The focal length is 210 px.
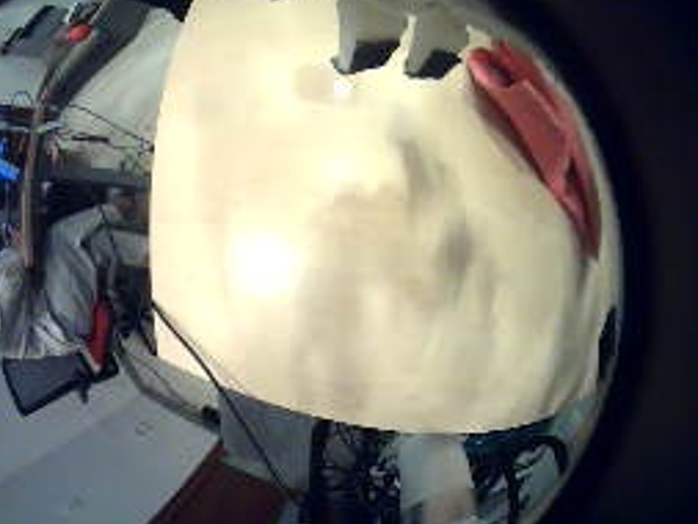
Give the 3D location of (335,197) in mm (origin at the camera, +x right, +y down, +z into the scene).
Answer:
(-10, -56, 183)

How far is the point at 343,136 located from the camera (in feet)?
0.583

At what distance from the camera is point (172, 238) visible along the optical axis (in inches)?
7.03

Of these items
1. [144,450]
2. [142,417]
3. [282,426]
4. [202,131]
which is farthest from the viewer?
[142,417]

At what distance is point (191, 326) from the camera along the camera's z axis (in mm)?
191

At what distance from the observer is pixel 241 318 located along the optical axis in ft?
0.628

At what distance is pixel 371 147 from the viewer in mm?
180

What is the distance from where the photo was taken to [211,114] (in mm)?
167

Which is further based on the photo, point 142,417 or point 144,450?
point 142,417

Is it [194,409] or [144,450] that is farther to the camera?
[194,409]

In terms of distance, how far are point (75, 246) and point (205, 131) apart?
0.813 metres

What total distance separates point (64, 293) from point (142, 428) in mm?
1180

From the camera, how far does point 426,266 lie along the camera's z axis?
0.192 metres

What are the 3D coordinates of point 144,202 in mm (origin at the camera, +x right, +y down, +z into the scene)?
(-990, -355, 686)

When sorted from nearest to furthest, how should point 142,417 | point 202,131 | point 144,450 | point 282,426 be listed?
point 202,131 → point 282,426 → point 144,450 → point 142,417

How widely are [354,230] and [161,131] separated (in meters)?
0.268

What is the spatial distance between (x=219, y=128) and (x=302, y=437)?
613 millimetres

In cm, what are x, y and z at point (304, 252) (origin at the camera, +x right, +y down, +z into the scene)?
(-3.9, -0.9, 18.7)

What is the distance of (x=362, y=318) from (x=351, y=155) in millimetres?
144

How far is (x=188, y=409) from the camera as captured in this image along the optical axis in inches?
38.67

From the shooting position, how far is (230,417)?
1.257 feet

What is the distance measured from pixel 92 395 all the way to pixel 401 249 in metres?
2.000

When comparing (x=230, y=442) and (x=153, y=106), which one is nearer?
(x=230, y=442)
